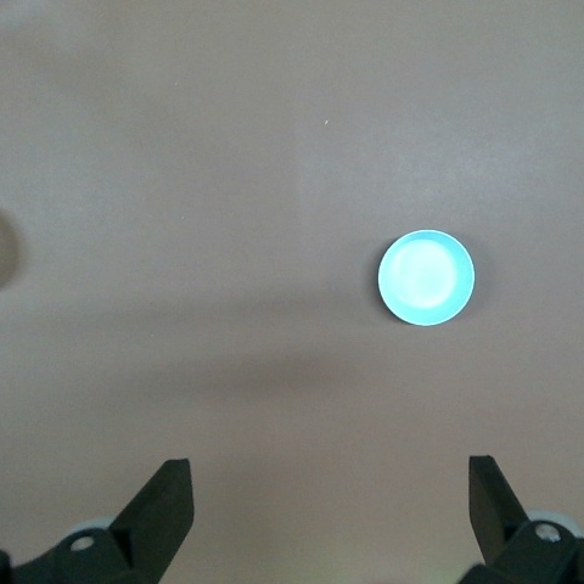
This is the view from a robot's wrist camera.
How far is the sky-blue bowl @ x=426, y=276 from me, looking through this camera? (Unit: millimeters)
626 millimeters.

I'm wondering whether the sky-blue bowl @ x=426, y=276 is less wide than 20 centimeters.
Yes.

